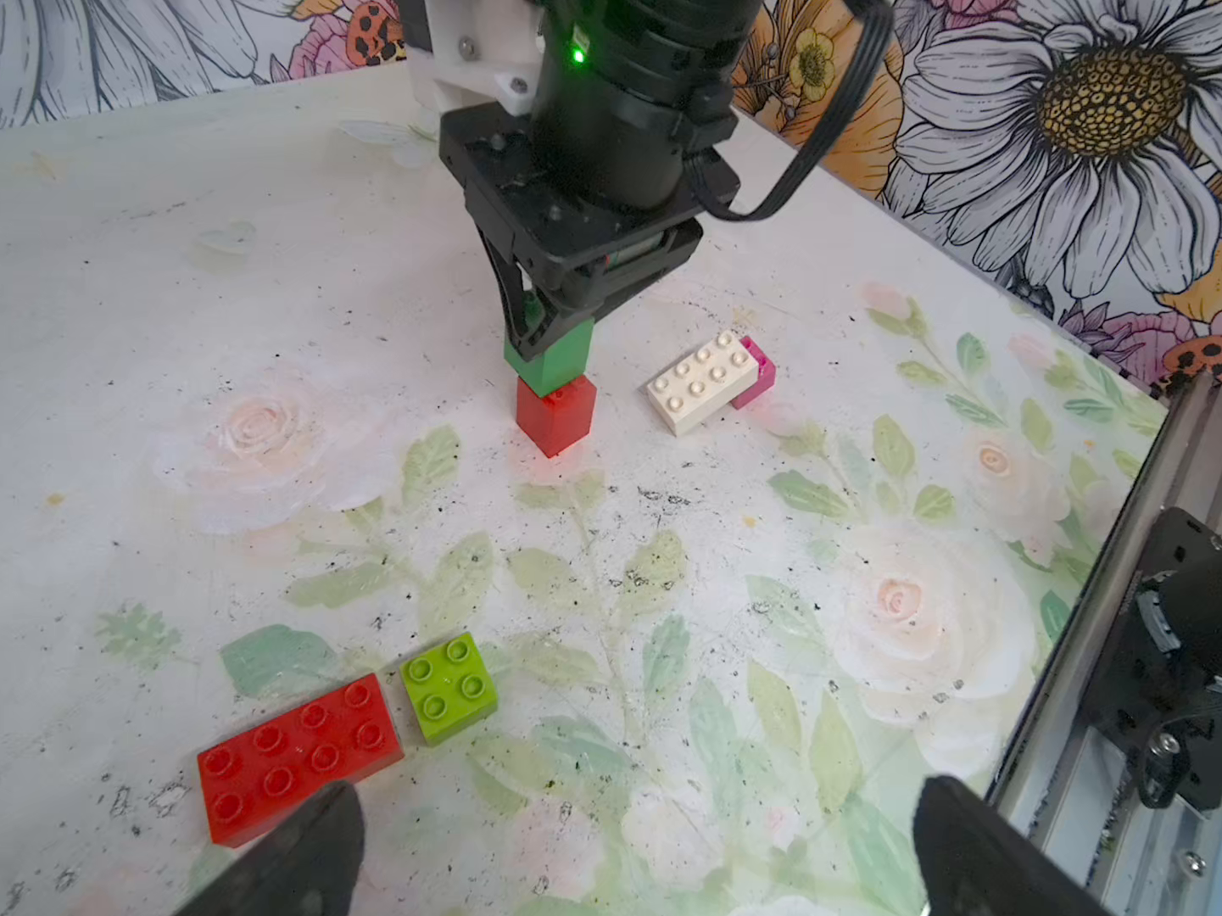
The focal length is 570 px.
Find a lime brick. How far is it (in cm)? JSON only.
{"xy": [449, 676], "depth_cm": 23.7}
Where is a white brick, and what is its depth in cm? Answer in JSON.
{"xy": [700, 381], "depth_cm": 34.9}
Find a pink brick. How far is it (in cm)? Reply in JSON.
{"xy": [757, 368], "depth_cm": 35.4}
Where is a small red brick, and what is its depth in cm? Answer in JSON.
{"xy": [555, 419], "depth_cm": 30.7}
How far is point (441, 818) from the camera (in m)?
0.23
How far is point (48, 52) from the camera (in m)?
0.40
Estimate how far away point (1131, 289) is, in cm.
53.1
